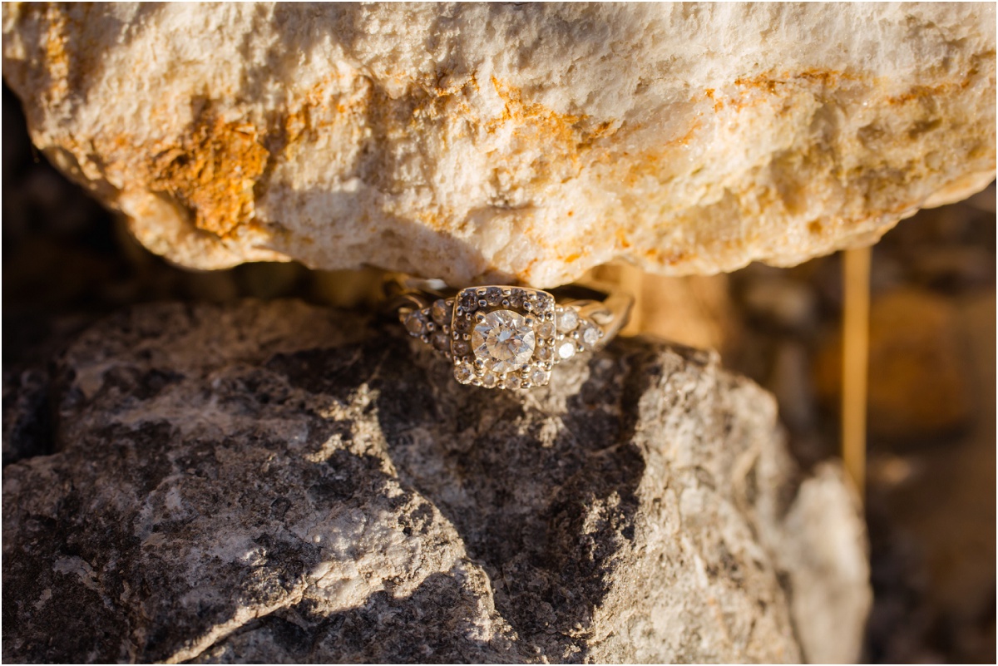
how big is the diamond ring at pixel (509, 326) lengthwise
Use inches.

0.7 in

